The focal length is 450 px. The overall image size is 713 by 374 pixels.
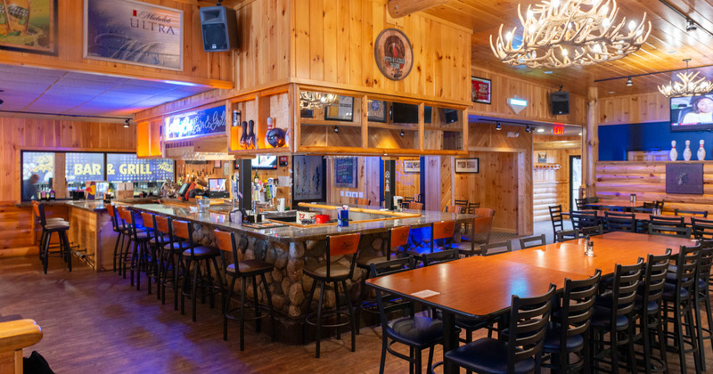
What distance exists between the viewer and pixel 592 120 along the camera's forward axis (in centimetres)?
1010

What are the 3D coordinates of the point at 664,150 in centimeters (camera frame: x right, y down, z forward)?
(727, -87, 1073)

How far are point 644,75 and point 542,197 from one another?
646 cm

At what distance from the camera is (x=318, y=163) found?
39.0 feet

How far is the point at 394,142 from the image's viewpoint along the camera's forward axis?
18.0ft

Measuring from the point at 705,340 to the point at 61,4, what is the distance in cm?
681

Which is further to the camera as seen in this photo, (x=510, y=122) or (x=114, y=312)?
(x=510, y=122)

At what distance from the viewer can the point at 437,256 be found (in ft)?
11.8

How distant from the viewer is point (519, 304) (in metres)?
2.25

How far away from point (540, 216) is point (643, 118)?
180 inches

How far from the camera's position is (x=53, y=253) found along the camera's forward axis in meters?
7.81

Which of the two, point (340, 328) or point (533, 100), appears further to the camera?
point (533, 100)

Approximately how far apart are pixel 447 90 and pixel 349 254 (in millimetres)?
2713

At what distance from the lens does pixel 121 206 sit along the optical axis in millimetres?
6473

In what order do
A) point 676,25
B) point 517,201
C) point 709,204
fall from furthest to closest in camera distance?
point 517,201, point 709,204, point 676,25

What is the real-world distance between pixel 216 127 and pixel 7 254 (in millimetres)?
5419

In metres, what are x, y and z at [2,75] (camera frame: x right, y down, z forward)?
(-3.77, -1.19, 4.84)

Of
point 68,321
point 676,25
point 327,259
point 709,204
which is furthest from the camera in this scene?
point 709,204

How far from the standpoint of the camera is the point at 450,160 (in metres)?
10.2

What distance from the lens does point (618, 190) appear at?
10375mm

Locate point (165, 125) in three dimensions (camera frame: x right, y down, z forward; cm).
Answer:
(-324, -105, 770)

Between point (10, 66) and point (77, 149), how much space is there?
6220 millimetres

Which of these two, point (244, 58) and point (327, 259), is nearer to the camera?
point (327, 259)
